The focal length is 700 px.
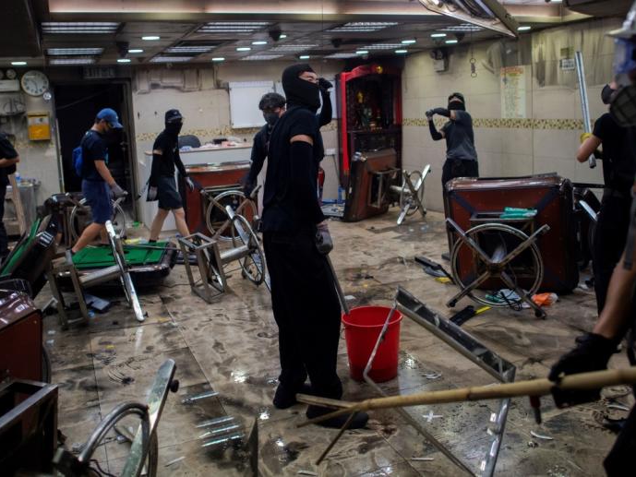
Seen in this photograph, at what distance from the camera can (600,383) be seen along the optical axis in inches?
61.1

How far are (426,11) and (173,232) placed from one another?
4.46 meters

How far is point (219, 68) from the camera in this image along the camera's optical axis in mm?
11106

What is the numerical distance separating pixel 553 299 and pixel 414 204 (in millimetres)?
4268

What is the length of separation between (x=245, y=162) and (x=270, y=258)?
5.15 m

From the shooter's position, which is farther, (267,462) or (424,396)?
(267,462)

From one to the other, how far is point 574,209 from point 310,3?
3.10 metres

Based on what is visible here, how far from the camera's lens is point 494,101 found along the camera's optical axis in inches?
363

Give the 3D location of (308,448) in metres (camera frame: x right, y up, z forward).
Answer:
(-0.04, -1.02, 3.37)

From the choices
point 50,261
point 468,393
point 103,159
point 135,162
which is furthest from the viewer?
point 135,162

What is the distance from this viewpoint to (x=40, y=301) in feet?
20.7

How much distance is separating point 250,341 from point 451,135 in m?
3.88

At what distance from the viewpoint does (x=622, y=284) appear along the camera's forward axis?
1835 millimetres

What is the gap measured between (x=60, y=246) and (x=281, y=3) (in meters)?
4.21

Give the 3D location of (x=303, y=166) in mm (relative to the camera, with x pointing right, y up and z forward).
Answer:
(-74, 360, 3491)

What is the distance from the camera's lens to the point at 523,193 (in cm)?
545

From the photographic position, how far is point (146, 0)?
20.2ft

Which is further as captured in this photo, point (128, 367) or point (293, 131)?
point (128, 367)

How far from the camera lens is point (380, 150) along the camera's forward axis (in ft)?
32.0

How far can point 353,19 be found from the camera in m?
6.88

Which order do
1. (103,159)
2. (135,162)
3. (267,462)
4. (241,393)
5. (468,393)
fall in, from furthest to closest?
(135,162), (103,159), (241,393), (267,462), (468,393)

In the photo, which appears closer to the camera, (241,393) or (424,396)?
(424,396)

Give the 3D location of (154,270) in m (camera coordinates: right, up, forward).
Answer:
(-1.46, -0.29, 6.25)
